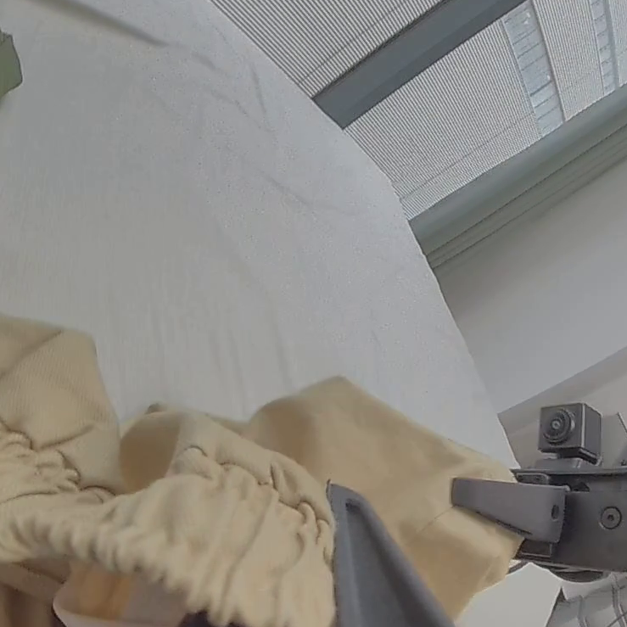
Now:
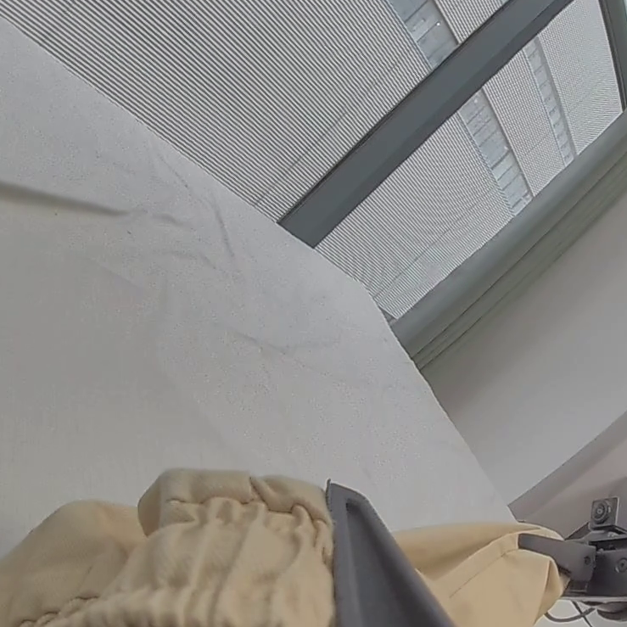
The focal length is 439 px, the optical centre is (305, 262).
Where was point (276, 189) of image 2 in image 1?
[309, 67]
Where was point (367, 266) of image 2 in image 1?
[391, 159]
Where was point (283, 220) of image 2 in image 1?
[315, 97]
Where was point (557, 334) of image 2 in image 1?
[566, 262]
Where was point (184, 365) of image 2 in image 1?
[212, 188]
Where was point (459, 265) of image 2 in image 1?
[482, 175]
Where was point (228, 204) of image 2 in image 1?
[262, 68]
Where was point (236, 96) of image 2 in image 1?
out of view
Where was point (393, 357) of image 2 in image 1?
[406, 244]
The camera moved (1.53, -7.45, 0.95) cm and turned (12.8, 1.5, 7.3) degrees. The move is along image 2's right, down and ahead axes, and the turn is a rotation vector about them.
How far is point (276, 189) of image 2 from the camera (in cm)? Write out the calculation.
Match in image 1: (309, 67)
Lens distortion: too large to triangulate
Estimated depth ≈ 150.1 cm
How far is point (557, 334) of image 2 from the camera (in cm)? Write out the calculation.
Match in image 1: (566, 262)
Lens distortion: too large to triangulate
Estimated depth ≈ 188.4 cm
